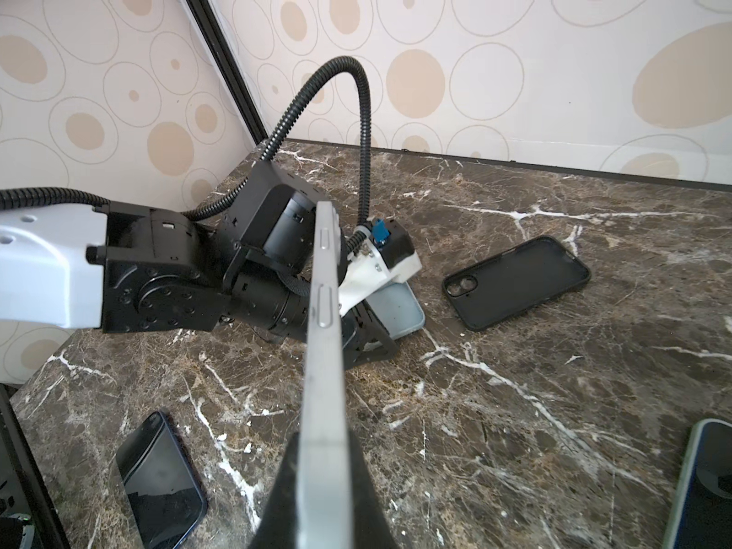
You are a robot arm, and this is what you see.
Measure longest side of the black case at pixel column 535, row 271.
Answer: Approximately 15.0 centimeters.
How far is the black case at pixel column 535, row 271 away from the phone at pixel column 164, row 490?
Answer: Approximately 49.3 centimeters.
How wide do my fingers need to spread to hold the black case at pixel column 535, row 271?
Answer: Approximately 7.4 centimeters.
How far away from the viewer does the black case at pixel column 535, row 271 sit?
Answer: Approximately 36.3 centimeters.
